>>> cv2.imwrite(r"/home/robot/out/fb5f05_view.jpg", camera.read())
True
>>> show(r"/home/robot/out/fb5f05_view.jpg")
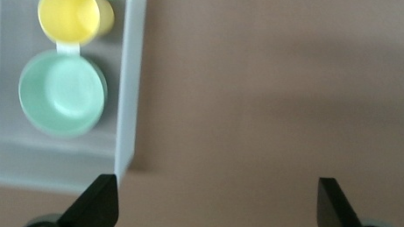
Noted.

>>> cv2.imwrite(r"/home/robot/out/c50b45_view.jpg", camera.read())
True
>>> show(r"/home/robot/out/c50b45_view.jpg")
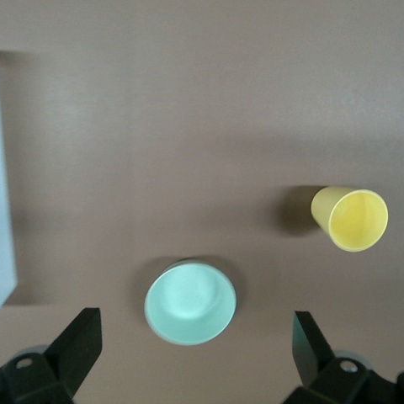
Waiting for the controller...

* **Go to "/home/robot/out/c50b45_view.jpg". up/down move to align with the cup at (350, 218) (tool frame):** up 0.8 inches
